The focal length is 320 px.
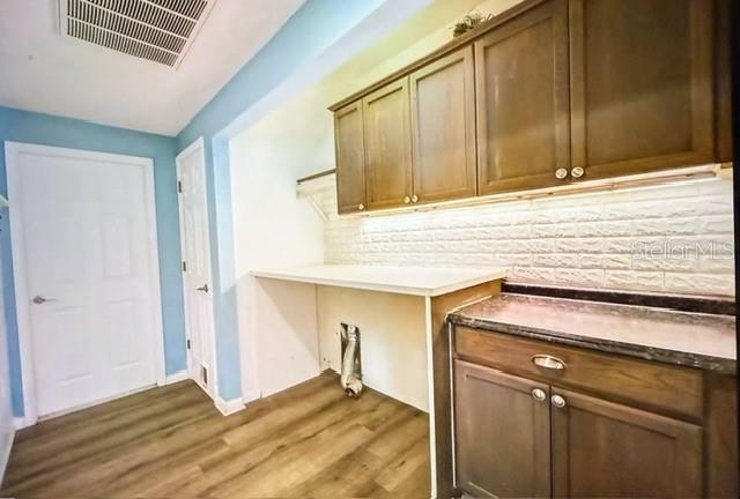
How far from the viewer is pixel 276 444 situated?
195cm

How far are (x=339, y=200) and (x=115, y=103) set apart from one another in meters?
1.70

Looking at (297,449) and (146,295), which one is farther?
(146,295)

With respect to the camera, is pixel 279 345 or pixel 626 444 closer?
pixel 626 444

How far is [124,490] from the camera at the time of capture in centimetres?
163

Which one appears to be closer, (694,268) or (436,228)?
(694,268)

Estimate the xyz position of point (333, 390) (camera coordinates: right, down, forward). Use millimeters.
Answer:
(-299, 1164, 2617)

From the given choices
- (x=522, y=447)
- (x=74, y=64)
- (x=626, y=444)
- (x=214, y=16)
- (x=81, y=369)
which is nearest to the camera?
(x=626, y=444)

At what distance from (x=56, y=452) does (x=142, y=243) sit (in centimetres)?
155

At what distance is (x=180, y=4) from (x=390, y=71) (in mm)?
1376

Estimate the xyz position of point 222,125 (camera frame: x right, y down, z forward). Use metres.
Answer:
(-0.99, -0.84, 2.15)

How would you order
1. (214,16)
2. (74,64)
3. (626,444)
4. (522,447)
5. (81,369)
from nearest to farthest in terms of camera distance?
(626,444) < (522,447) < (214,16) < (74,64) < (81,369)

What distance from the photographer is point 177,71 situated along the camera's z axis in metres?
1.88

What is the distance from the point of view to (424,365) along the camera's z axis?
7.21 ft

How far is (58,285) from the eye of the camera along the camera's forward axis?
7.97 ft

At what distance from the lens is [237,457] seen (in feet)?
6.03

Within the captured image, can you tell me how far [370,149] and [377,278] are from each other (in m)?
0.84

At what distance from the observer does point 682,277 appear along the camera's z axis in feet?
4.11

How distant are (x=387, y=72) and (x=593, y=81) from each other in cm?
152

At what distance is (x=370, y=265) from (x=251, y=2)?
5.76 ft

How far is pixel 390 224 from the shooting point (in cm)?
241

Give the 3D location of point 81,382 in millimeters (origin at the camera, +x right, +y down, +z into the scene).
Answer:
(-2284, 1057, 2521)

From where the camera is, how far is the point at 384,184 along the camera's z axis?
194 cm
